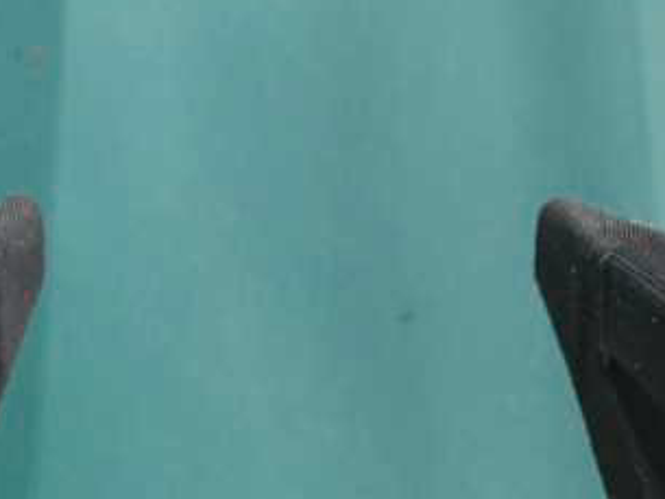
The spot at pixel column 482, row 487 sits 289 millimetres from the camera.
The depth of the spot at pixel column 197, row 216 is 301 millimetres.
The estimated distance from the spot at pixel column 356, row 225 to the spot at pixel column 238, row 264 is 27 millimetres.
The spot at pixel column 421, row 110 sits 312 millimetres from the camera.
